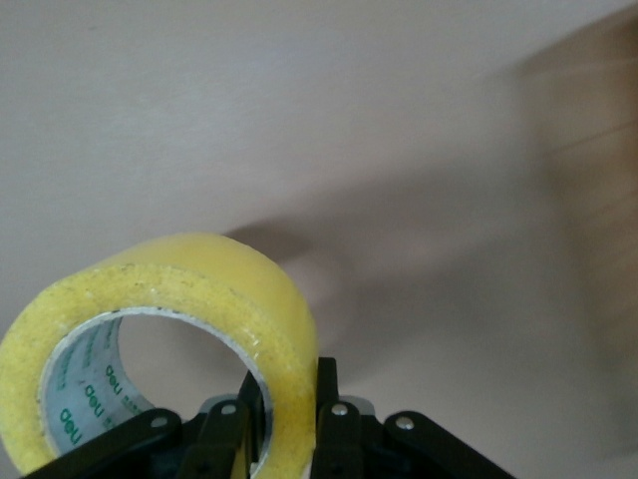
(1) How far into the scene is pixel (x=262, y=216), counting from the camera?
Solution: Approximately 23.9 centimeters.
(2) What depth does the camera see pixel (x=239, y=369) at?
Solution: Approximately 25.9 centimeters.
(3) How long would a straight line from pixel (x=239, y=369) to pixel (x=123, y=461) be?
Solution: Approximately 16.7 centimeters.
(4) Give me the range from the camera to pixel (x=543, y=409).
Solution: Approximately 26.0 centimeters.
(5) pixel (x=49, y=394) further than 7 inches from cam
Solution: No.
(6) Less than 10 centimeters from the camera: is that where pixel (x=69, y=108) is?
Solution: No.
